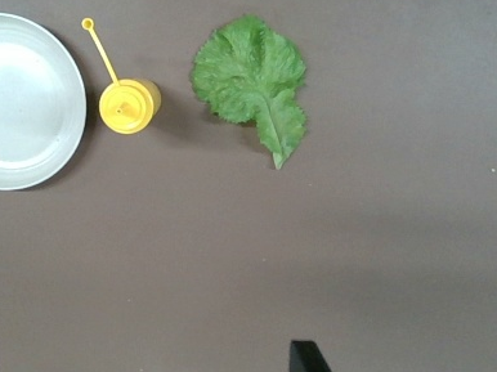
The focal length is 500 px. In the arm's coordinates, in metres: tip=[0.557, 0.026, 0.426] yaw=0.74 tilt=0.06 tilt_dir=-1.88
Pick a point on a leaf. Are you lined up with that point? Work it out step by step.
Leaf: at (247, 72)
Where the gripper would land: (188, 167)
Gap right in the image ≈ 0.067 m
Gap up in the image ≈ 0.108 m
Image right, in the arm's axes = (cos(yaw), sin(yaw)) = (cos(0.74), sin(0.74)) = (0.738, 0.674)
Image up, in the arm's axes = (-sin(yaw), cos(yaw)) = (-0.674, 0.738)
Move = gap right * image right + gap up * image up = 0.067 * (0.738, 0.674) + 0.108 * (-0.674, 0.738) = (-0.023, 0.125) m
Target = tip + move = (0.557, 0.026) + (-0.023, 0.125) = (0.534, 0.151) m
Distance to move = sqrt((-0.023)^2 + 0.125^2) = 0.127 m
Lined up (within 0.02 m)? 0.127 >= 0.02, so no
